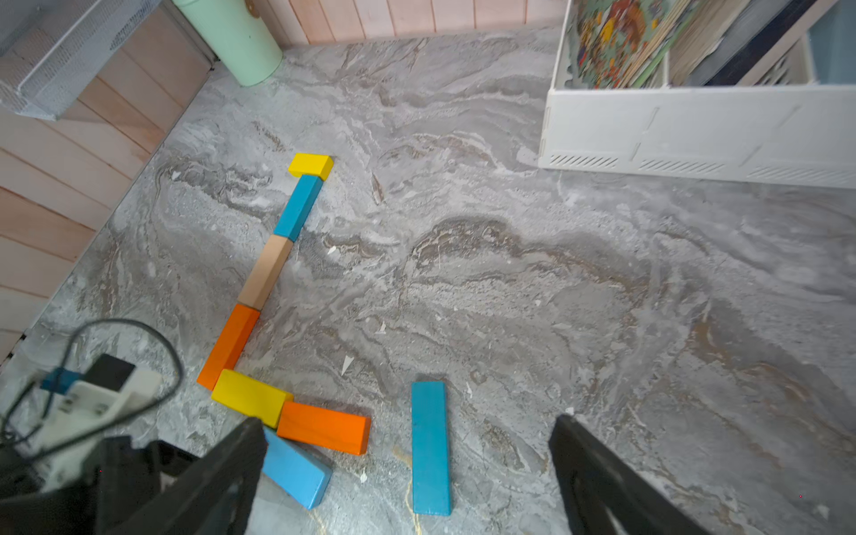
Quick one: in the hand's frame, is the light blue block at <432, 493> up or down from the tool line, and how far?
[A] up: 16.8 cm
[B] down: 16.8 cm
B
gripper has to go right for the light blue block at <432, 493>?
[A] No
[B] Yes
B
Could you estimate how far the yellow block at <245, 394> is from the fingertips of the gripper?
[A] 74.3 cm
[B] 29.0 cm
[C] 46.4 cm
B
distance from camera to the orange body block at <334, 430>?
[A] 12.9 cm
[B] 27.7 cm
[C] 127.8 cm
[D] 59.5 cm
B
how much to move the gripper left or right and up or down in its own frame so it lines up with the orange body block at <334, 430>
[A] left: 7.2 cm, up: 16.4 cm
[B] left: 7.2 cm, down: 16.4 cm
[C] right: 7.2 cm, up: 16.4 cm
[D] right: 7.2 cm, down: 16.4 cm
B
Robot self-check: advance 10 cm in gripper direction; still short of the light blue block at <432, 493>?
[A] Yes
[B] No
B
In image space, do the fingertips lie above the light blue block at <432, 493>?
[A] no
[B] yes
B
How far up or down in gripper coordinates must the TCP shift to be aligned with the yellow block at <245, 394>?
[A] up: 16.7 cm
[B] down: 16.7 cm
B
